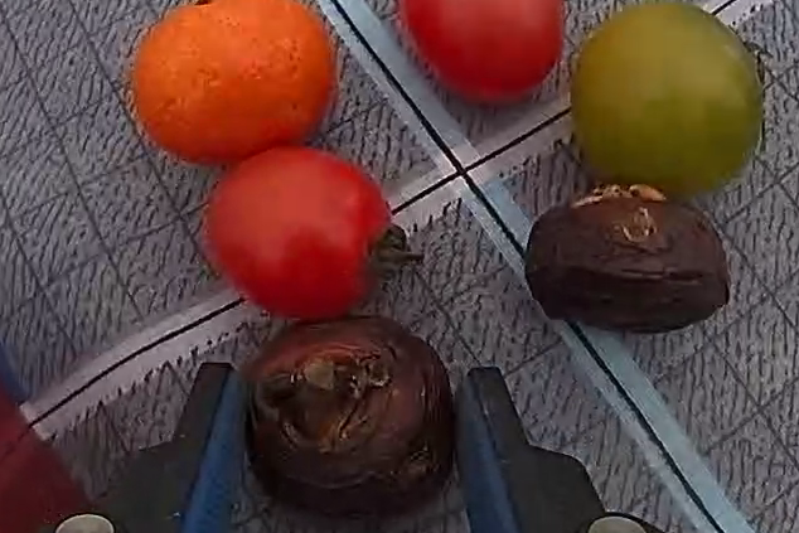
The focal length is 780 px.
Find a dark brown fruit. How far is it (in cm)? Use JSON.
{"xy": [350, 403], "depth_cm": 11.3}
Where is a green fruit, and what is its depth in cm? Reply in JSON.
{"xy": [666, 91], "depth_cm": 11.8}
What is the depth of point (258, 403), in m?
0.117
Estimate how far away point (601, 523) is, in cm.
7.5
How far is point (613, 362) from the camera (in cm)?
13.4
